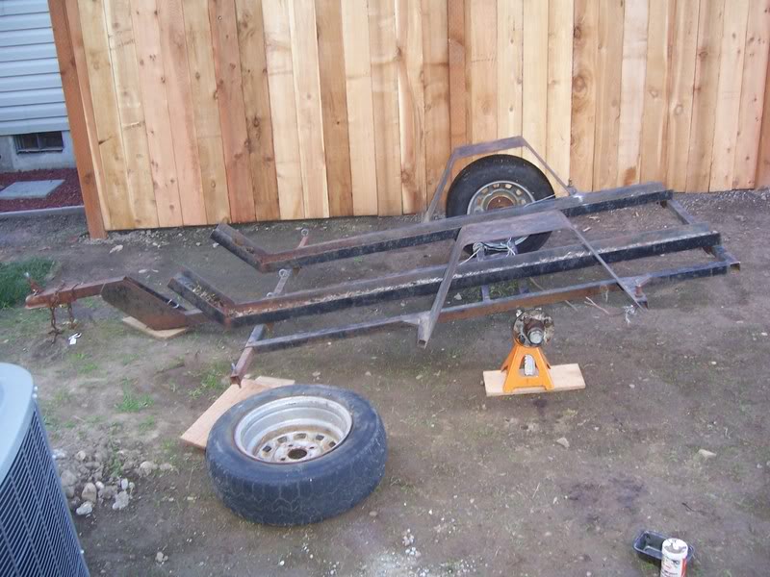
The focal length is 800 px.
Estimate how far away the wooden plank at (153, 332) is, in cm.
362.1
